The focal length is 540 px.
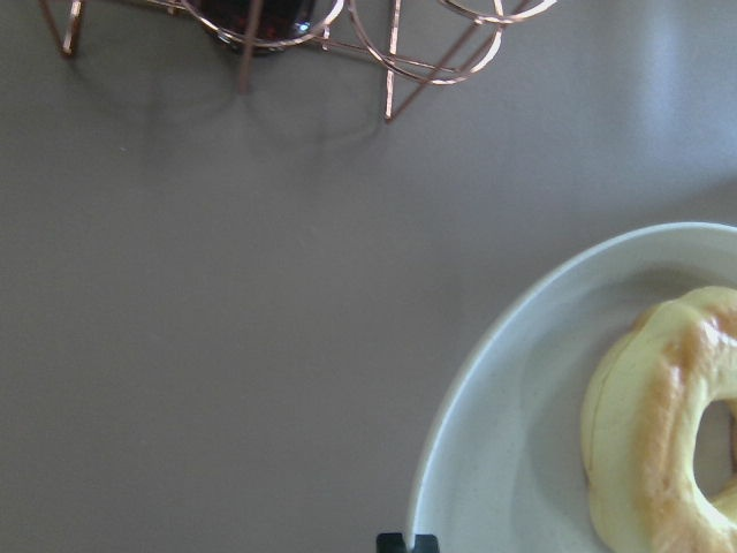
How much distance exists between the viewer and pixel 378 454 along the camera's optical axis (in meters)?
0.309

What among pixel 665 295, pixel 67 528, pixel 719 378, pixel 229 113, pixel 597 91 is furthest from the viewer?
pixel 597 91

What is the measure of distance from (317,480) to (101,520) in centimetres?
10.8

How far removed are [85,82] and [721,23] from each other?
0.476 metres

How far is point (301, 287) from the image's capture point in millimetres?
304

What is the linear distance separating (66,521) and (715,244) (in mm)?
304

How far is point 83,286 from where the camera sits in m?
0.268

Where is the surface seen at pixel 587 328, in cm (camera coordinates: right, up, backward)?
(7.7, -1.7, -18.8)

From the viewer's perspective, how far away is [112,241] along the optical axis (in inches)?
10.82

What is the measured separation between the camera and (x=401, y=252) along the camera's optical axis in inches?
12.83

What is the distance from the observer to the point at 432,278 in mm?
331

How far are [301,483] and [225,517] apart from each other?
0.139 feet

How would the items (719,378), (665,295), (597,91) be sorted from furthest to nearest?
(597,91) → (665,295) → (719,378)

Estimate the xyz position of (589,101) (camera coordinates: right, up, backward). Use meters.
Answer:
(0.158, 0.128, -0.384)

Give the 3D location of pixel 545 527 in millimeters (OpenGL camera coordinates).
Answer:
(59, -82, -178)

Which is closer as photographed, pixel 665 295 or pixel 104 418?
pixel 665 295

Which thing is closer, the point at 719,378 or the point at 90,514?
the point at 719,378

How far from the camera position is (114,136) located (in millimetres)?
281

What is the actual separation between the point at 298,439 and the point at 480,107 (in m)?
0.239

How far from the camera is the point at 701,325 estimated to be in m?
0.173

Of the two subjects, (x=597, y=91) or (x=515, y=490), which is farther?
(x=597, y=91)

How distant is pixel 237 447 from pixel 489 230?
20.1 cm

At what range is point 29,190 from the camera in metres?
0.266
